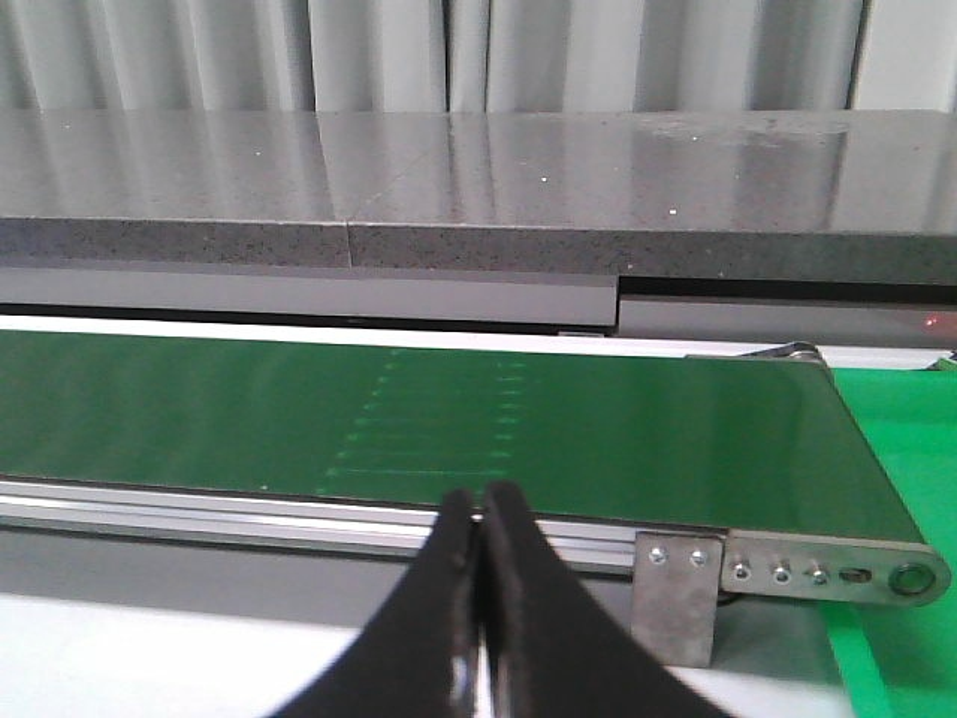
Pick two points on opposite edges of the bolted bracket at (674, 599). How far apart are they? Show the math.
Actual size ≈ 3.4 cm
Endpoints: (632, 594), (716, 604)
Size in pixels = √((716 - 632)² + (604 - 594)²) = 85 px
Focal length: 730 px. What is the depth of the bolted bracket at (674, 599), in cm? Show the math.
Distance = focal length · actual size / size in pixels = 730 · 3.4 / 85 = 29.2 cm
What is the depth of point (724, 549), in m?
0.292
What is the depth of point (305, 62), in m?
1.243
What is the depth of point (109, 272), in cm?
66.4
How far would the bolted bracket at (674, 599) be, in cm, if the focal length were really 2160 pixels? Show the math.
Distance = focal length · actual size / size in pixels = 2160 · 3.4 / 85 = 86.4 cm
